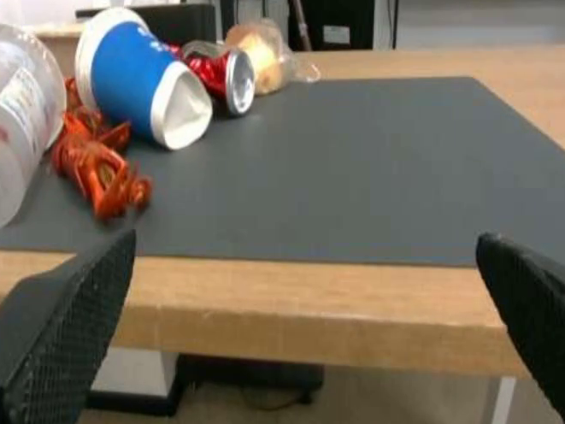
1. How much further from the camera does the spot at pixel <564, 161> appear to be than the spot at pixel <26, 360> in cm? Number only.
21.5
2. distance from camera to the spot at pixel <424, 13> in cm? Number only.
265.1
3. Let me know whether the spot at pixel <554, 279> is farther from the camera than 3.9 cm.
yes
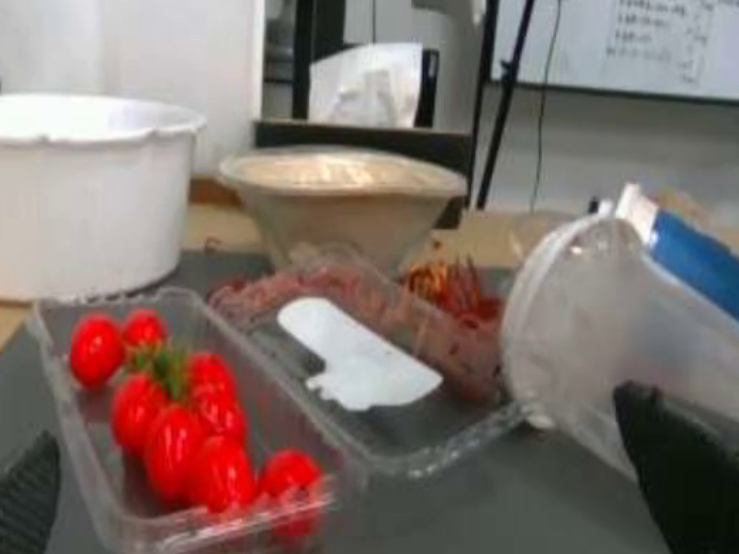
4. How much further from the camera does the spot at pixel <624, 64> appear to be than the spot at pixel <353, 299> in cm? Number only.
230.5
5. distance from camera to the spot at pixel <271, 546> in cm? Number only.
24.0
6. Let me know whether the spot at pixel <71, 53> is farther from the camera than 40 cm.
yes
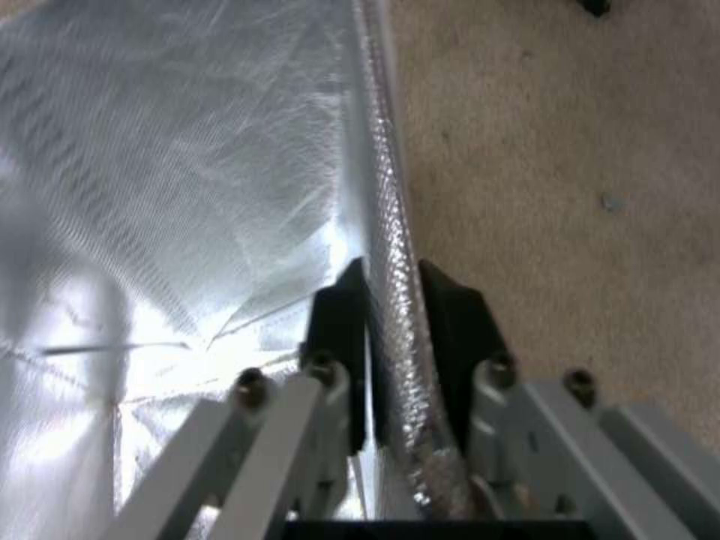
7. How much further from the camera does the spot at pixel <640, 73> appear to be than the spot at pixel <523, 200> in cm? Number only.
10.0
8. distance from camera to the spot at pixel <577, 72> in cm? Number only.
51.6
9. Let me know whether the spot at pixel <489, 166> is farther from the camera than 80 cm.
no
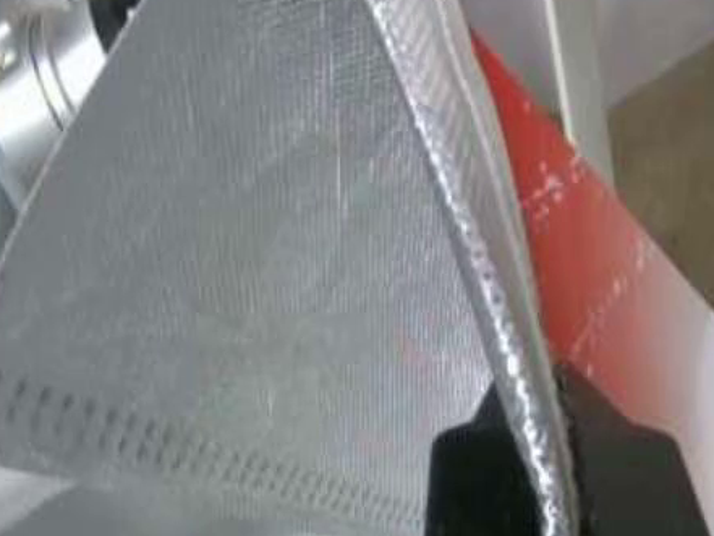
10. distance from camera to the spot at pixel <311, 261> in cm? Number only.
16.7
11. Let me know whether the spot at pixel <666, 182> is farther from the camera than 290 cm.
no
